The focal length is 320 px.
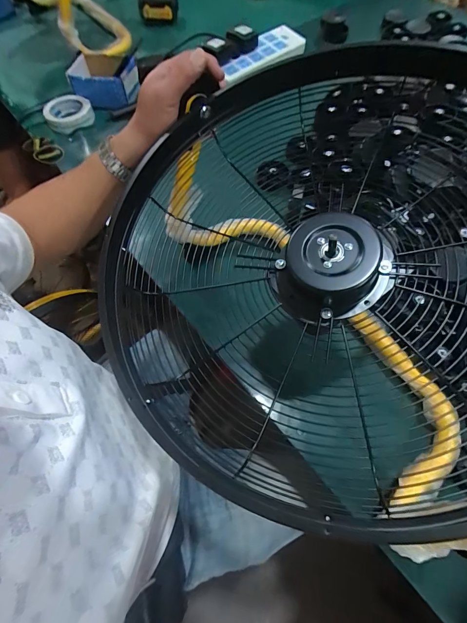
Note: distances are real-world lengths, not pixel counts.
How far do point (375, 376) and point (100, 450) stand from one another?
0.359m

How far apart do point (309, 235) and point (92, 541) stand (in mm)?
301

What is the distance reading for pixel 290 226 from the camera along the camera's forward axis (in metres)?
0.363

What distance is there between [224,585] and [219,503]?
2.549ft

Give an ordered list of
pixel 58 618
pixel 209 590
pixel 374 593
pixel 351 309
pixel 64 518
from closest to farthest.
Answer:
pixel 58 618 < pixel 64 518 < pixel 351 309 < pixel 374 593 < pixel 209 590

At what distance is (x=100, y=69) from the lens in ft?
2.781

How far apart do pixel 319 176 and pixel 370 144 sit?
0.443 feet

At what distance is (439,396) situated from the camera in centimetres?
43.0

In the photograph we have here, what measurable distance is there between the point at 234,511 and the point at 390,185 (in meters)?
0.658

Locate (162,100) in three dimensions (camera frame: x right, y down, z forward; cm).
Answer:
(-8.0, -23.5, 35.3)

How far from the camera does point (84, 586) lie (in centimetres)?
19.5

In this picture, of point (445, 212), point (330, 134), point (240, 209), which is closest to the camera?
point (240, 209)

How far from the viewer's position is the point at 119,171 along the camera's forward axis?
39.3cm

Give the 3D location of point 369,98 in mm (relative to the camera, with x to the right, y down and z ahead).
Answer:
(337, -528, 785)

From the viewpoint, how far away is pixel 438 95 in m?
0.736

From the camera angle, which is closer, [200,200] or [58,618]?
[58,618]

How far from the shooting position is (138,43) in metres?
1.128

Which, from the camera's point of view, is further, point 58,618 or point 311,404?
point 311,404

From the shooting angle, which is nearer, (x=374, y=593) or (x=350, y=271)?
(x=350, y=271)

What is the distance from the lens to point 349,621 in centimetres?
86.4

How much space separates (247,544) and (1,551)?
40.9 cm

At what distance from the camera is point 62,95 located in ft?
2.642

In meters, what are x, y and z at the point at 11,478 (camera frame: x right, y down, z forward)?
(-0.132, 0.100, 0.189)
